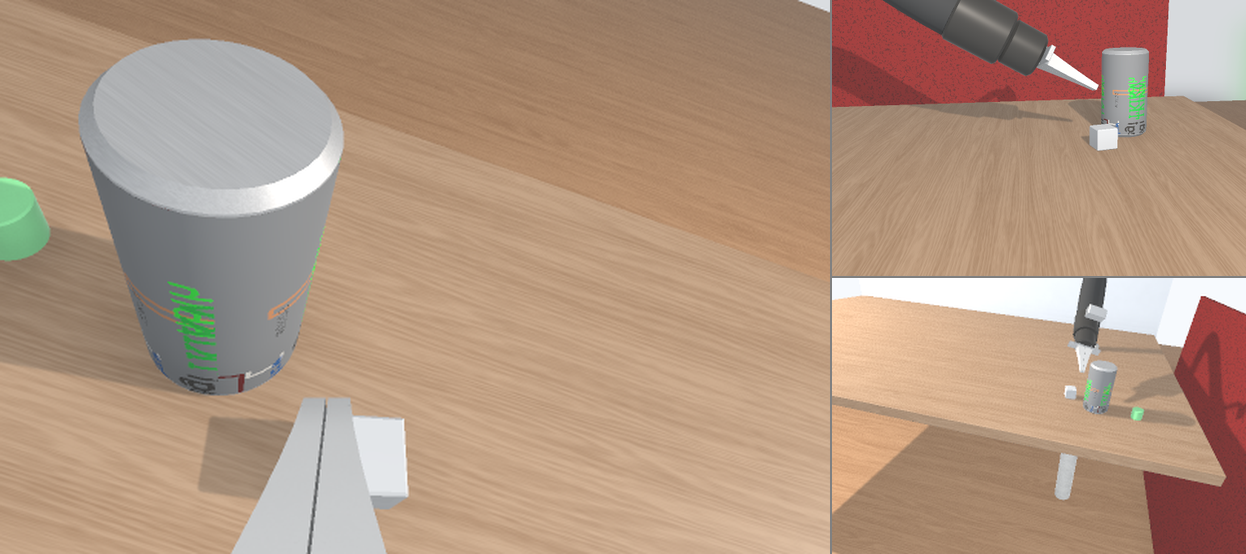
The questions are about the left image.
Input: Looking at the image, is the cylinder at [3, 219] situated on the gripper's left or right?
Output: left
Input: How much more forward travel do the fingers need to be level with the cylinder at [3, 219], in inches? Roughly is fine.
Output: about 3 inches
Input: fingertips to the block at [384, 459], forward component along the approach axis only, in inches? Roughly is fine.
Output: about 1 inch
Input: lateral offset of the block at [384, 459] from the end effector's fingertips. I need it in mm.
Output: 17 millimetres right
